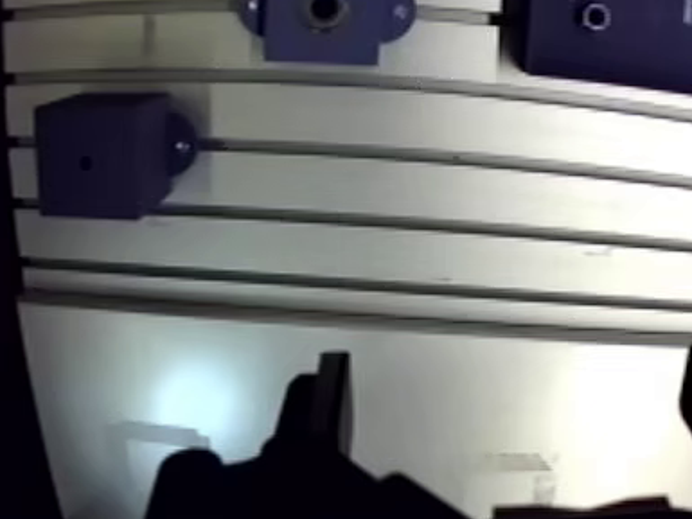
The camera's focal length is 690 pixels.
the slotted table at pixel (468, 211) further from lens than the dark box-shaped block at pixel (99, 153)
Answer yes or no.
Yes.
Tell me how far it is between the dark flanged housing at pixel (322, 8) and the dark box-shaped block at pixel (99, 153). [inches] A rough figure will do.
7
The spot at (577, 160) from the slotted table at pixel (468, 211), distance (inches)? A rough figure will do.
3
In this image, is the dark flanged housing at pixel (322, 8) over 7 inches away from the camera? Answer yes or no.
Yes.
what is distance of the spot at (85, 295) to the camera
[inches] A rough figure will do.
21
